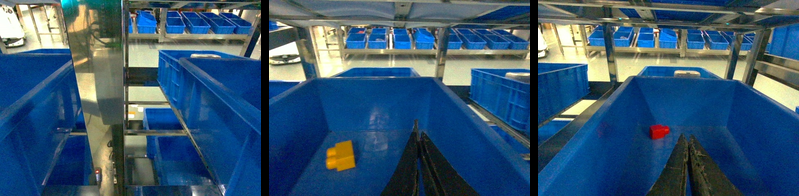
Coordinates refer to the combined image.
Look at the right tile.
Looking at the red block near (x=659, y=131) and the point at (x=771, y=72), what sits nearer the lens is the red block near (x=659, y=131).
Comparing the point at (x=578, y=85) and the point at (x=572, y=15), the smaller distance from the camera belongs to the point at (x=572, y=15).
Relative to the camera, the point at (x=655, y=73) sits at a depth of 0.941 meters.
Of the pair the point at (x=697, y=127) and the point at (x=653, y=167), the one farther out is the point at (x=697, y=127).
